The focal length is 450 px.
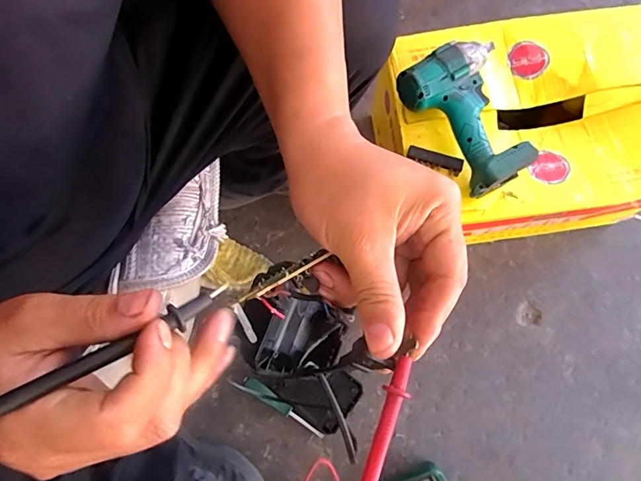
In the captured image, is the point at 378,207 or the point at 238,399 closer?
the point at 378,207

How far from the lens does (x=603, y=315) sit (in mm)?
748

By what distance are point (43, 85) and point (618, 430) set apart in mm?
864

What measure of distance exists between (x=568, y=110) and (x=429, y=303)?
0.55 metres

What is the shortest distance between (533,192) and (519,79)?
16.5 cm

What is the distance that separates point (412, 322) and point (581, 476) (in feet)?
2.20

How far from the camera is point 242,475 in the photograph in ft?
2.14

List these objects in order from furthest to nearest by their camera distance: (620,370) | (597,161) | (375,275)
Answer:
(620,370) → (597,161) → (375,275)

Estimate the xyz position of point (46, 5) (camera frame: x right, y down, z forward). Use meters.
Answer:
(-0.127, -0.109, 0.209)

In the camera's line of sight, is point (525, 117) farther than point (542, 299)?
No

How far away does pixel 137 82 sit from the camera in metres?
0.36

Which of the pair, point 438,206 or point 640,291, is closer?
point 438,206

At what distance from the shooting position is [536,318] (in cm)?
74.8

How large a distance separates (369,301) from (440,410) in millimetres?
575

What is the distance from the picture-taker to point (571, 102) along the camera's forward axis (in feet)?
2.07

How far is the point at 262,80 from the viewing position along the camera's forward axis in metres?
0.29

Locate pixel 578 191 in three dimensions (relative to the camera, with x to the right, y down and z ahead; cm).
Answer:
(33.7, -6.4, 59.0)

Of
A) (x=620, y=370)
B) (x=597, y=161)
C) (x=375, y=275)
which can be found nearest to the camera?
(x=375, y=275)

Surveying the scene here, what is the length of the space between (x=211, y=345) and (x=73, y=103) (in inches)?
6.02

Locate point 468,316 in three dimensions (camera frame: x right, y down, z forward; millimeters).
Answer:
(245, 125, 748)

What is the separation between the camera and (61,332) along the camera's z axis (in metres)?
0.20

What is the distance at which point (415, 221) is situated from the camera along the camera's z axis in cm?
23.0

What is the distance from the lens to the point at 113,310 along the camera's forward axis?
0.20 m
